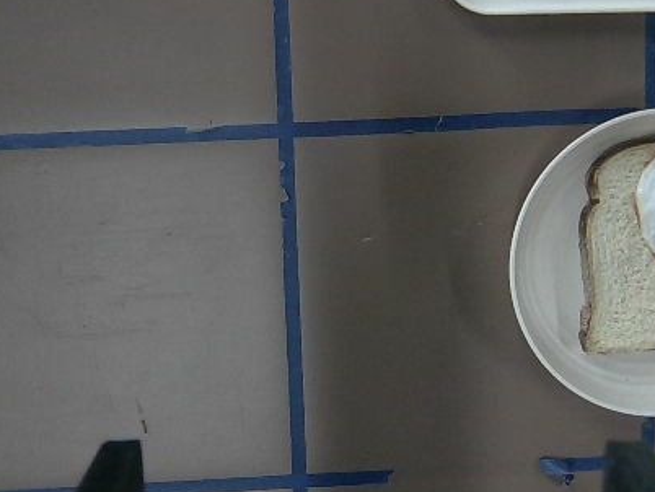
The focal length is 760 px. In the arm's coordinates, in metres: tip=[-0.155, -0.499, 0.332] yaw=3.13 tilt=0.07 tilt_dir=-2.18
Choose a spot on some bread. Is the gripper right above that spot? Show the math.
Bread: pixel (633, 292)
Spot straight below the gripper: (313, 246)
Error right in the picture ≈ 0.205 m
Error up in the picture ≈ -0.033 m
Picture right, in the arm's axes = (cos(yaw), sin(yaw)) = (cos(3.13), sin(3.13)) = (-1.000, 0.012)
Picture up, in the arm's axes = (-sin(yaw), cos(yaw)) = (-0.012, -1.000)
Move = error right * picture right + error up * picture up = 0.205 * (-1.000, 0.012) + (-0.033) * (-0.012, -1.000) = (-0.205, 0.035) m
Goal = tip + move = (-0.155, -0.499) + (-0.205, 0.035) = (-0.360, -0.464) m
Length of the move = sqrt((-0.205)^2 + 0.035^2) = 0.208 m
Lined up (within 0.02 m)? 0.208 >= 0.02, so no
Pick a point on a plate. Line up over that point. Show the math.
Plate: pixel (650, 382)
Spot straight below the gripper: (313, 246)
Error right in the picture ≈ 0.222 m
Error up in the picture ≈ -0.095 m
Picture right, in the arm's axes = (cos(yaw), sin(yaw)) = (cos(3.13), sin(3.13)) = (-1.000, 0.012)
Picture up, in the arm's axes = (-sin(yaw), cos(yaw)) = (-0.012, -1.000)
Move = error right * picture right + error up * picture up = 0.222 * (-1.000, 0.012) + (-0.095) * (-0.012, -1.000) = (-0.221, 0.098) m
Goal = tip + move = (-0.155, -0.499) + (-0.221, 0.098) = (-0.376, -0.401) m
Length of the move = sqrt((-0.221)^2 + 0.098^2) = 0.242 m
Lined up to begin with (within 0.02 m)? 0.242 >= 0.02, so no
